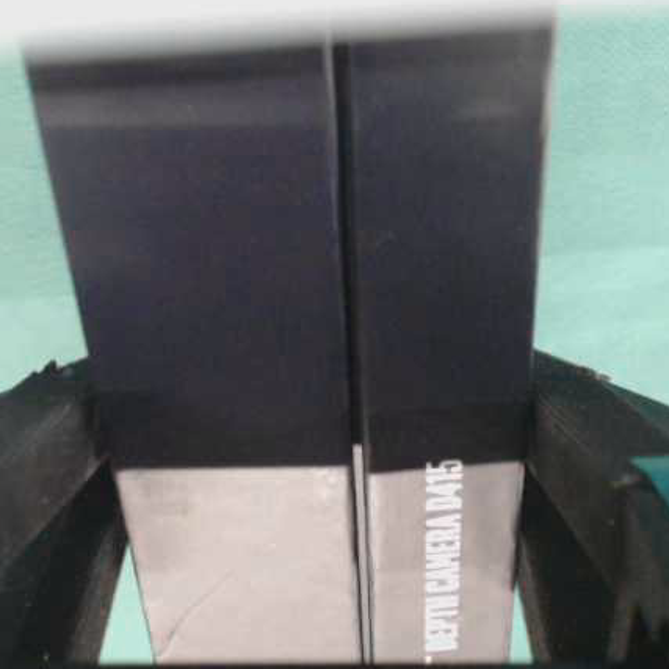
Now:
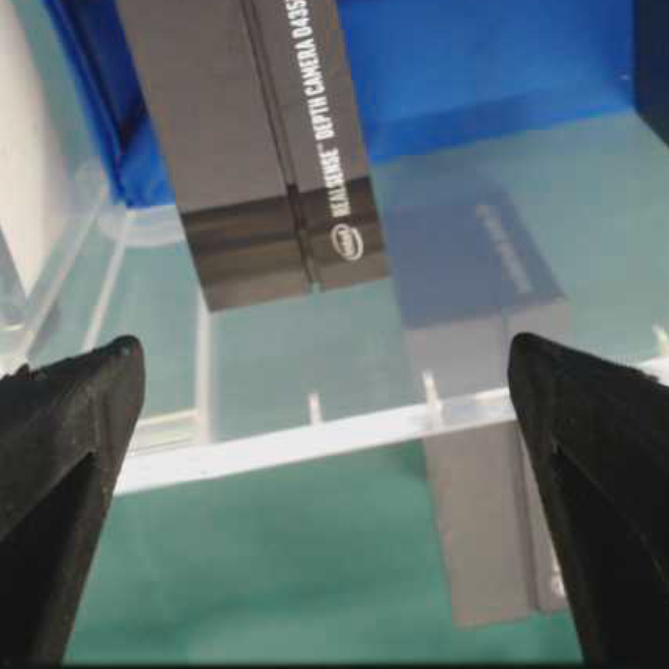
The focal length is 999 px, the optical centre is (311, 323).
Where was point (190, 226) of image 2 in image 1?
out of view
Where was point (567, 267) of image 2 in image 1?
out of view
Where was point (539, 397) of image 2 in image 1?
on the gripper
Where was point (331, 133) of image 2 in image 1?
out of view
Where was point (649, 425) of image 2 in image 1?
on the gripper
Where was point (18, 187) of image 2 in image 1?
out of view
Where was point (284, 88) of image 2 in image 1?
out of view
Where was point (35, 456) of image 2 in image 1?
on the gripper
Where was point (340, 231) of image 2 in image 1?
out of view
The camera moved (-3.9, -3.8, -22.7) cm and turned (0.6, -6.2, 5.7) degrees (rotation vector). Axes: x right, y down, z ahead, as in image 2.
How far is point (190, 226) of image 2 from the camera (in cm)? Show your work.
In image 1: out of view, so can't triangulate
Depth ≈ 27.7 cm
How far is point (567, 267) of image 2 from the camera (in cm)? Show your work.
In image 1: out of view, so can't triangulate
Depth ≈ 29.5 cm
